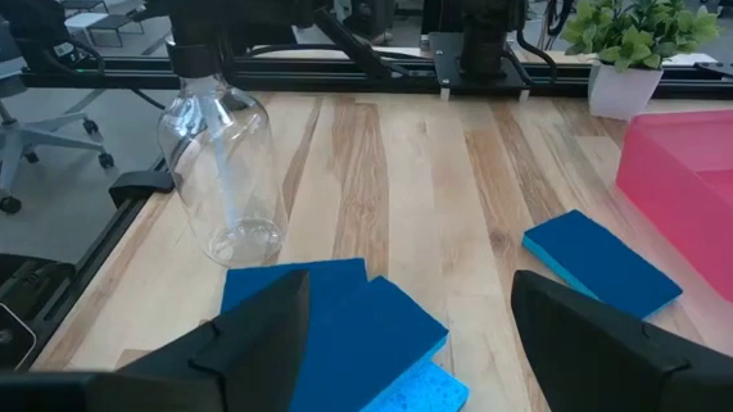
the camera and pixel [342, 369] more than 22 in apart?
No
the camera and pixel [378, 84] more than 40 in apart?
No
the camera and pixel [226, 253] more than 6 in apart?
Yes
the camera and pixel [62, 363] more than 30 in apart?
No
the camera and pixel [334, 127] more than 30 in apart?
No
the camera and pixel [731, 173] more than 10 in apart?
Yes
